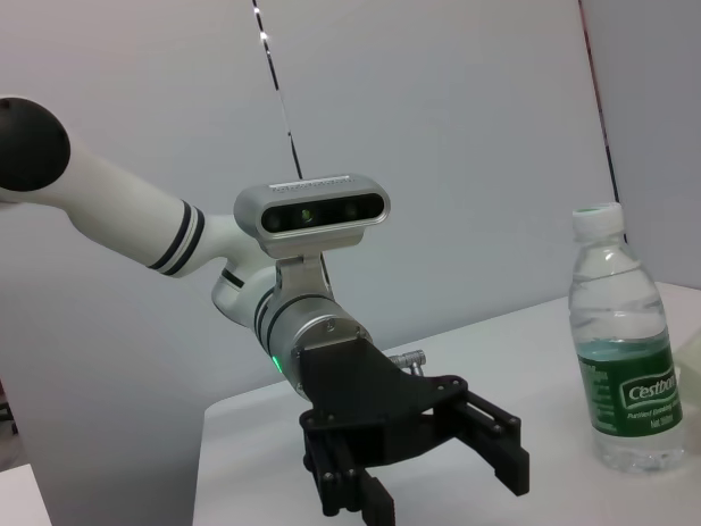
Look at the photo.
### Along the viewing direction, how far away is point (408,291)?
Options: 180.6 cm | 91.0 cm
91.0 cm

### From this vantage point, how far off is point (604,94)?
Options: 42.2 cm | 89.4 cm
89.4 cm

### Need to know the nearer one: point (236,348) or point (498,358).
Options: point (498,358) | point (236,348)
point (498,358)

### Straight-line distance, point (236,348) to point (157,9)?
Options: 24.4 cm | 41.4 cm
41.4 cm

### how far between point (498,358) and point (530,168)
Options: 28.8 cm | 56.0 cm
28.8 cm

